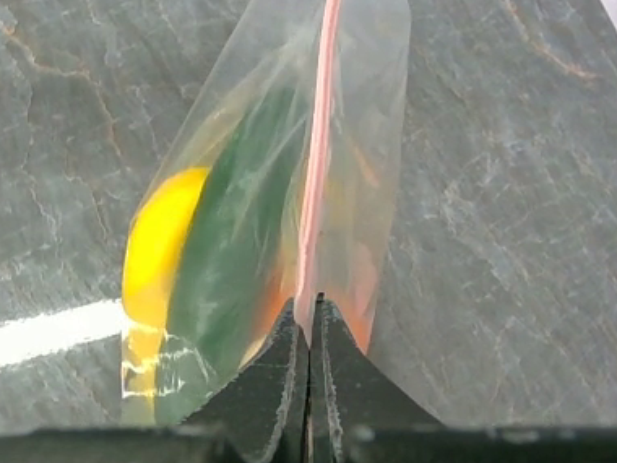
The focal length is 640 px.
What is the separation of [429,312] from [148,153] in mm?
245

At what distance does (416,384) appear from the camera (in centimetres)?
46.2

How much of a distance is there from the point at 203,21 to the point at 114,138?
0.14 metres

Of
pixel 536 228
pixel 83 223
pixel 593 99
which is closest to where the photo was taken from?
pixel 83 223

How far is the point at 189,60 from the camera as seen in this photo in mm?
522

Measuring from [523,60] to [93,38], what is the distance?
393 mm

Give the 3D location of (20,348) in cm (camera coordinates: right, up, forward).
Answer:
(-18.6, -7.5, 41.0)

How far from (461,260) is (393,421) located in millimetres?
443

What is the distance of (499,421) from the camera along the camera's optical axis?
465 mm

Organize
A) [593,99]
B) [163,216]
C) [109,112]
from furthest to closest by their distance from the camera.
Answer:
[593,99] > [109,112] > [163,216]

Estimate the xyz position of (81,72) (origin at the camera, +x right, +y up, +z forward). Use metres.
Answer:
(-0.176, 0.124, 0.496)

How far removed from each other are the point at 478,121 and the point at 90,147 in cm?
33.0

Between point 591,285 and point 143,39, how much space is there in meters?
0.42

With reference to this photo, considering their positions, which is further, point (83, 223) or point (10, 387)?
point (83, 223)

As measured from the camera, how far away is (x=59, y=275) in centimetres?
43.3

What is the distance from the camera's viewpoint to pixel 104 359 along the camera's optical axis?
41.9 cm

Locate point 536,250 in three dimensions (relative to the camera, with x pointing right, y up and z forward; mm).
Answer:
(192, -16, 530)

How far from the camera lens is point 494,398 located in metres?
0.47

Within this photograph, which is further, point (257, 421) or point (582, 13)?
point (582, 13)

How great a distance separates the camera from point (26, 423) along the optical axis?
395 mm

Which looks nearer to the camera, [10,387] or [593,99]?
[10,387]

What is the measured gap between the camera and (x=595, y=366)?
50.1 cm

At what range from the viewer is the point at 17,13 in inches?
19.76
